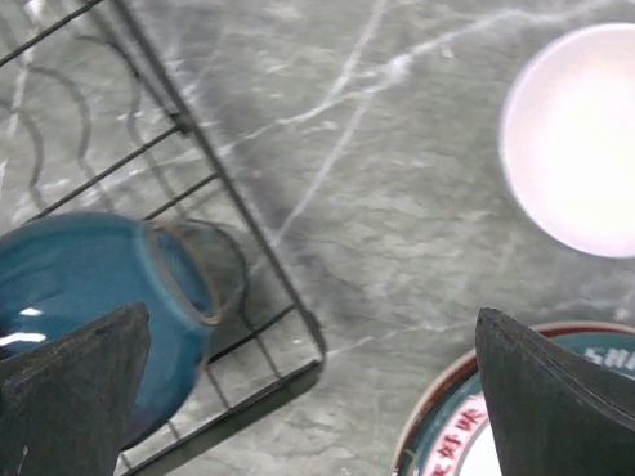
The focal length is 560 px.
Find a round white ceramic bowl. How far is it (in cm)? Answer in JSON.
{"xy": [622, 124], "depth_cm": 30.2}
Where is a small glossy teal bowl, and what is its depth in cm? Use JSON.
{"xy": [83, 263], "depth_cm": 24.0}
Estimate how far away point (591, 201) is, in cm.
30.3
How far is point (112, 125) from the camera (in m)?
0.353
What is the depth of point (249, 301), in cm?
35.2
